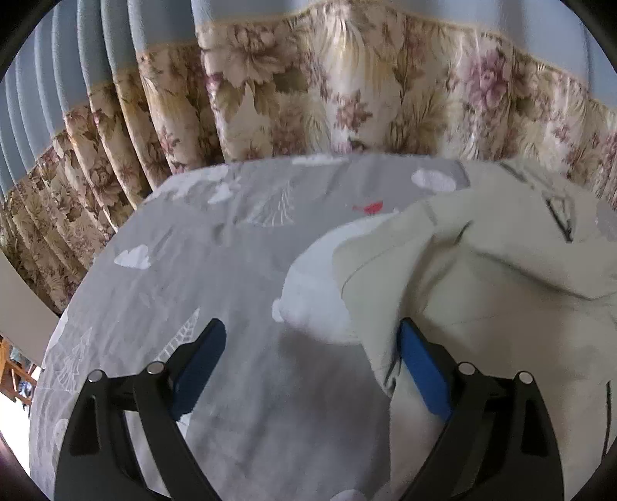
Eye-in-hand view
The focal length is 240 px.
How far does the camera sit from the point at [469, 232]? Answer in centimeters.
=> about 14 cm
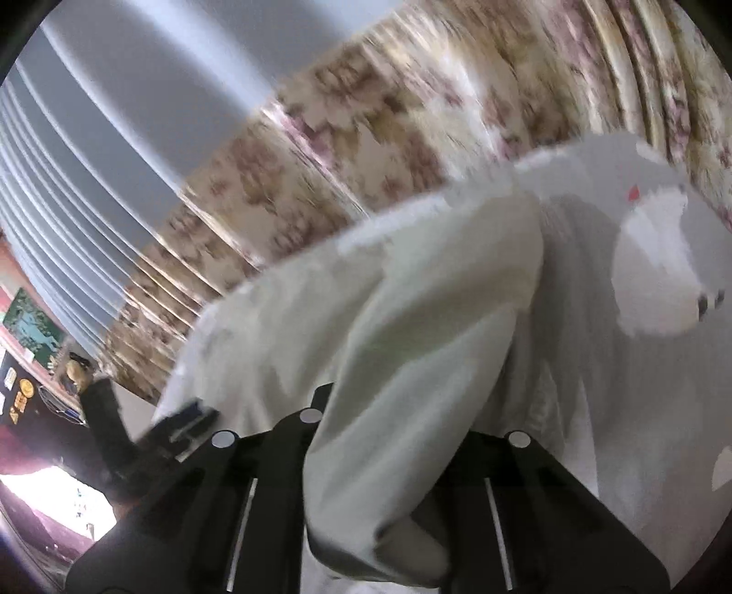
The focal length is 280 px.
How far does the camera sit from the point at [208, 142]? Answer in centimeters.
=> about 41 cm
